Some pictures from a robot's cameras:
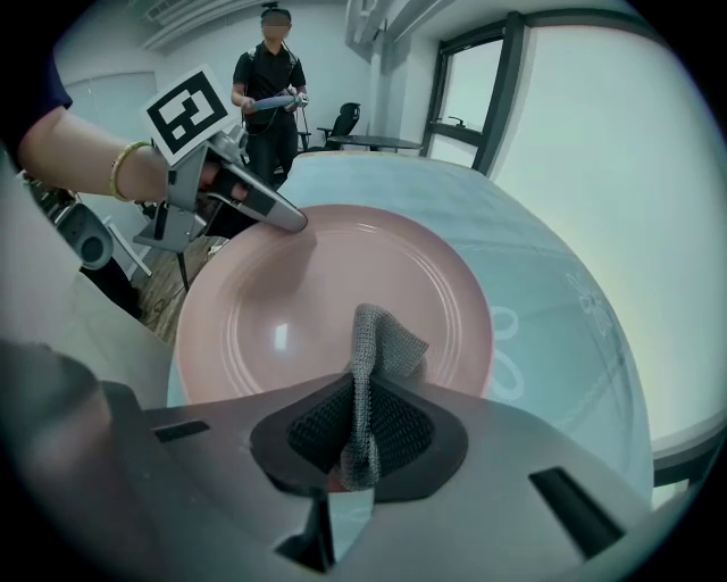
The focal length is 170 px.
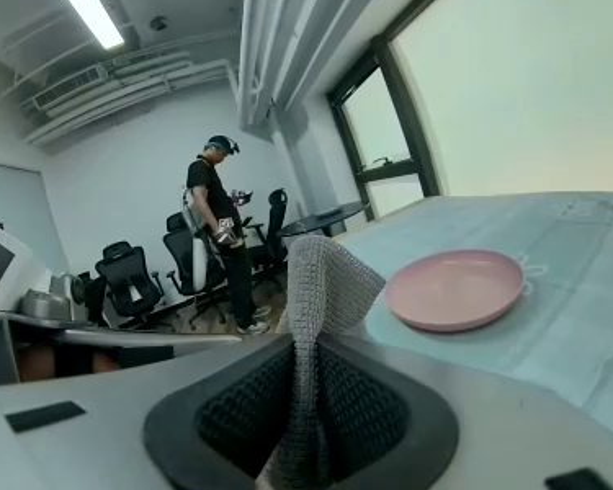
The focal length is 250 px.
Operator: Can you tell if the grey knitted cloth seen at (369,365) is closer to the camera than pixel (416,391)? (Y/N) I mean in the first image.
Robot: N
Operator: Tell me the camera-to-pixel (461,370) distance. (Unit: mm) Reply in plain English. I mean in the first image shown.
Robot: It's 108 millimetres away.
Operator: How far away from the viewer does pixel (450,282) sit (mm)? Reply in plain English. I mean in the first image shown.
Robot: About 158 millimetres from the camera.
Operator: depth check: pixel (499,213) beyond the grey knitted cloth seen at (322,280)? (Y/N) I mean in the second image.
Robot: Y
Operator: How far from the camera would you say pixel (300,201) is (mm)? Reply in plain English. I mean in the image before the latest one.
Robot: 274 millimetres, roughly.
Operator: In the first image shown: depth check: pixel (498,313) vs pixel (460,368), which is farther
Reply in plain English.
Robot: I'd go with pixel (498,313).
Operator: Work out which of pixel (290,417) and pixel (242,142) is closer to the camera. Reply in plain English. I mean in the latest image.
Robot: Pixel (290,417) is closer to the camera.
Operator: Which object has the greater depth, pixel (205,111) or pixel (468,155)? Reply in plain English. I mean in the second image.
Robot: pixel (205,111)
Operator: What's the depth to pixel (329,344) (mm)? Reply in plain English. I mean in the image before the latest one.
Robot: 135 millimetres or so.
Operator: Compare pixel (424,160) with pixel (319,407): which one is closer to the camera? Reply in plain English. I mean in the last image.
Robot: Going with pixel (319,407).
